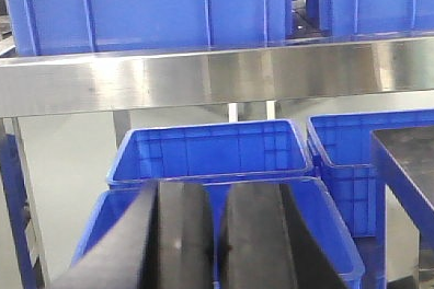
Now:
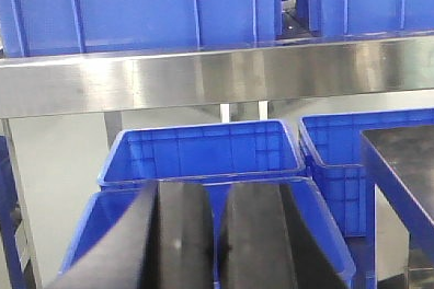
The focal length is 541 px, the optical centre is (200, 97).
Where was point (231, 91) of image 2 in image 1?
[240, 90]
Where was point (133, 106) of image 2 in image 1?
[142, 105]
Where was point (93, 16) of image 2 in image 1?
[104, 16]
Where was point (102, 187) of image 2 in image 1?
[111, 186]
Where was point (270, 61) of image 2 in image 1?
[278, 61]
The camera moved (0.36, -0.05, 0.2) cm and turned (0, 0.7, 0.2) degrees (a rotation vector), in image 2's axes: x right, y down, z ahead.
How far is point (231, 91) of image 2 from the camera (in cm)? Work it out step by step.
Same point in image 1: (240, 90)
Lens distortion: small
With the camera's turn undone = (240, 90) rotated by (0, -0.7, -0.2) degrees = (233, 90)
Parallax in x = 233 - 231 = 2 px, too small to triangulate
Estimated depth ~ 58.5 cm
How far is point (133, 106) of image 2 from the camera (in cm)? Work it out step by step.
Same point in image 1: (142, 105)
Lens distortion: small
With the camera's turn undone = (142, 105) rotated by (0, -0.7, -0.2) degrees = (135, 105)
Parallax in x = 135 - 133 = 2 px, too small to triangulate
Estimated depth ~ 59.0 cm
